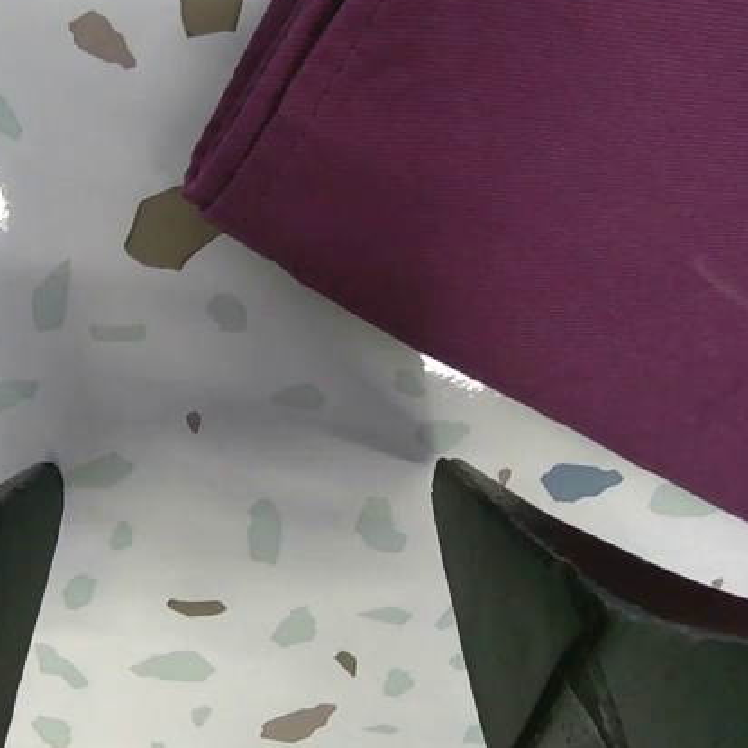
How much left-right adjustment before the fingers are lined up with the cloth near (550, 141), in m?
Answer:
0.056 meters right
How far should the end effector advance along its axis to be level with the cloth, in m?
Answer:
~0.032 meters
